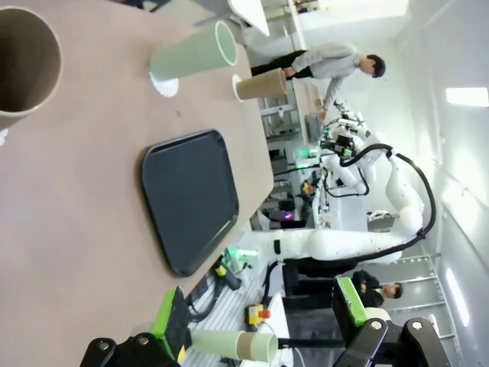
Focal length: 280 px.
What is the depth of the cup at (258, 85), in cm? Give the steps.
Actual span ≈ 16.6 cm
Edge pixels: (235, 91), (285, 80)
Span in pixels = √((285 - 235)² + (91 - 80)²) = 51 px
Distance = focal length × actual span / span in pixels = 280 × 16.6 / 51 = 91.1 cm
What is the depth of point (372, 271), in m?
4.086
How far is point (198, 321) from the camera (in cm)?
78.6
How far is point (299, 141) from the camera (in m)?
2.665
